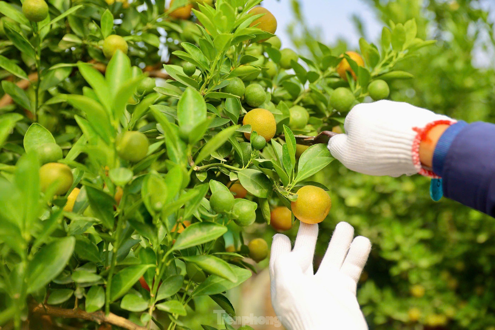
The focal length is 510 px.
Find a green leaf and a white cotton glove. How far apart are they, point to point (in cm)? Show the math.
Green leaf: pixel (29, 187), depth ~ 35.5 cm
White cotton glove: pixel (384, 138), depth ~ 50.0 cm
Gap across the image ~ 29.2 cm
Depth gap = 50.0 - 35.5 = 14.5 cm
Total distance = sqrt(gap across the image**2 + depth gap**2) = sqrt(29.2**2 + 14.5**2) = 32.6 cm
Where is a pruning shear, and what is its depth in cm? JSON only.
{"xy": [316, 138], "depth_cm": 56.0}
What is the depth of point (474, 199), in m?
0.464
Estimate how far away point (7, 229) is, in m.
0.349
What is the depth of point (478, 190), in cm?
45.9
